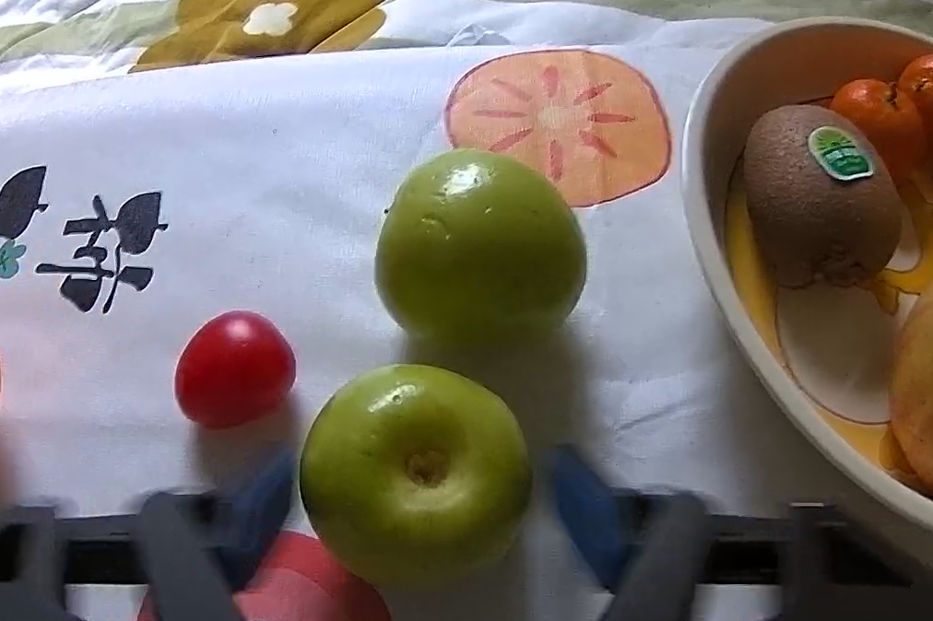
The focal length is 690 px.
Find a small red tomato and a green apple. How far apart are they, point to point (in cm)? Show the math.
Small red tomato: pixel (237, 366), depth ≈ 17.9 cm
Green apple: pixel (417, 474), depth ≈ 12.3 cm
Gap across the image ≈ 5.0 cm
Depth gap = 17.9 - 12.3 = 5.6 cm
Total distance = √(gap across the image² + depth gap²) = √(5.0² + 5.6²) = 7.5 cm
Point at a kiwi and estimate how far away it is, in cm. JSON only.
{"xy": [832, 228], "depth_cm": 16.5}
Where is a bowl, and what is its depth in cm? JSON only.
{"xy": [816, 345], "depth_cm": 18.0}
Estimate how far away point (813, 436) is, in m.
0.140
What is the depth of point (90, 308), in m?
0.220
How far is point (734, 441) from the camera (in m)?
0.175
